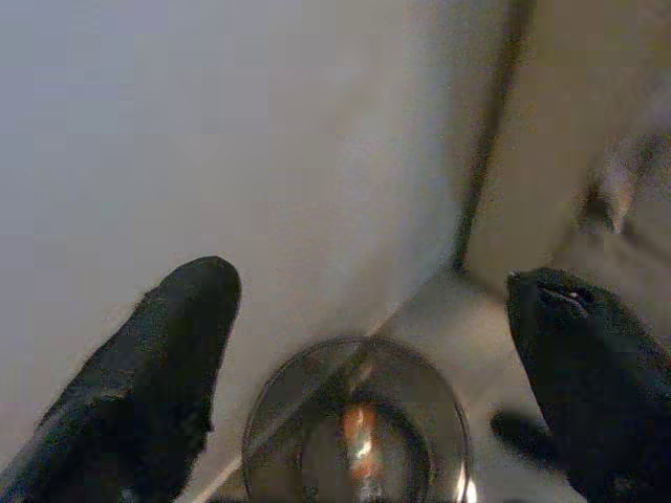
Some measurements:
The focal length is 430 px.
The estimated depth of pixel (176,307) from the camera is 2.9 in.
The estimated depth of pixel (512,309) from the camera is 3.9 in.
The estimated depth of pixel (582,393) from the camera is 2.9 in.
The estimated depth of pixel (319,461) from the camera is 24.5 in.
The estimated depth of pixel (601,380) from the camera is 2.7 in.
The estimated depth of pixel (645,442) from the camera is 2.4 in.
